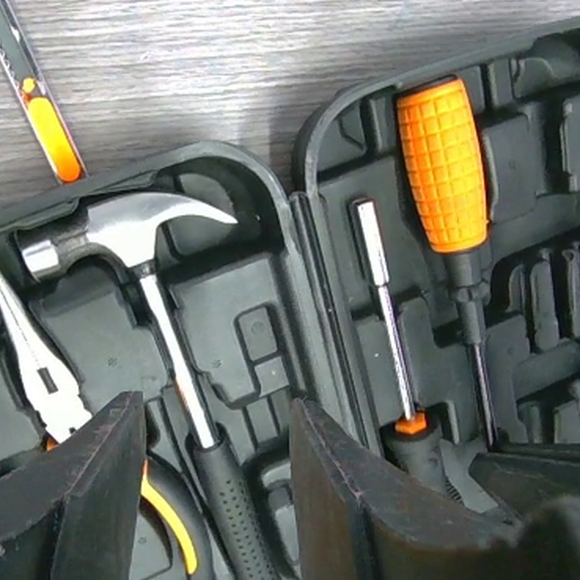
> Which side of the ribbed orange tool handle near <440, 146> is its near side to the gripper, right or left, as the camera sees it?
Left.
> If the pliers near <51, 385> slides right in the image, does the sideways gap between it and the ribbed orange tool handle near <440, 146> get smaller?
Yes.
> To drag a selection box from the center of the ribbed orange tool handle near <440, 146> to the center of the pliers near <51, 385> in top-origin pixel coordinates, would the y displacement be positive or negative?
Positive.
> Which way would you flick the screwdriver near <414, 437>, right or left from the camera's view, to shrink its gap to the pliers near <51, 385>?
Left.
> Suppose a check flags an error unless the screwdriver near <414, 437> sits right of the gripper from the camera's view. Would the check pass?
Yes.
